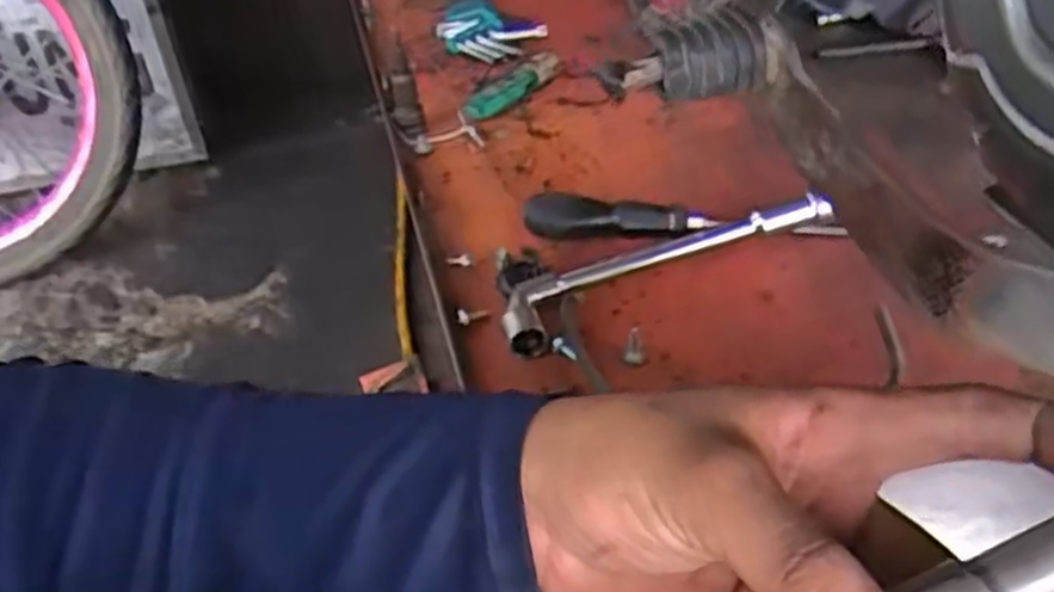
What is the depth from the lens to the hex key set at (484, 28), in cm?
80.3
